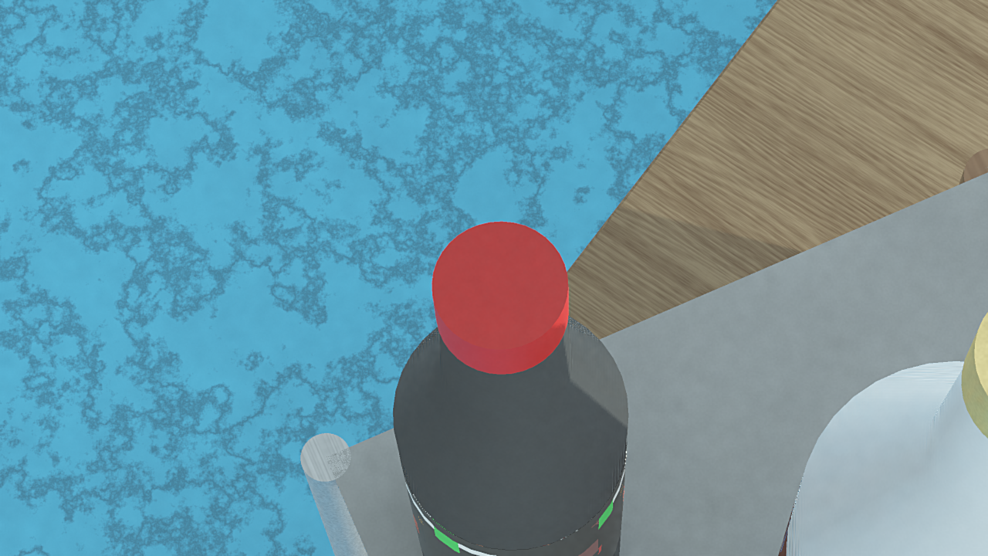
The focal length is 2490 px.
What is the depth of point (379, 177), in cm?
245.3
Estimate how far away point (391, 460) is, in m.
0.772
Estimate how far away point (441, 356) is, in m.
0.578
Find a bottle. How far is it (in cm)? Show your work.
Location: (511, 409)
Endpoints: (396, 388), (624, 388)
Size in the image = 624 − 396 = 228 px
True size ≈ 5.8 cm
Distance = focal length × true size ÷ size in the image = 2490 × 5.8 ÷ 228 = 63.3 cm
